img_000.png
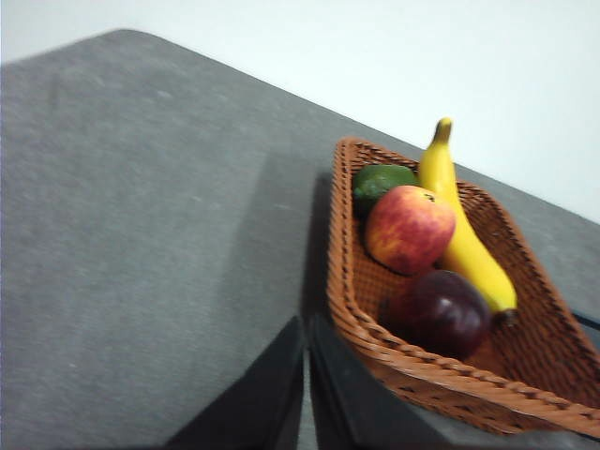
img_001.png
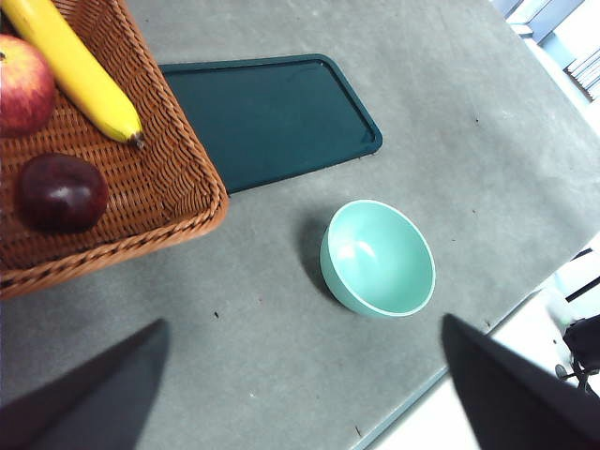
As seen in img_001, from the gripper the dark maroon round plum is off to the left.
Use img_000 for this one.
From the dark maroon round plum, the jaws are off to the left as seen in the photo.
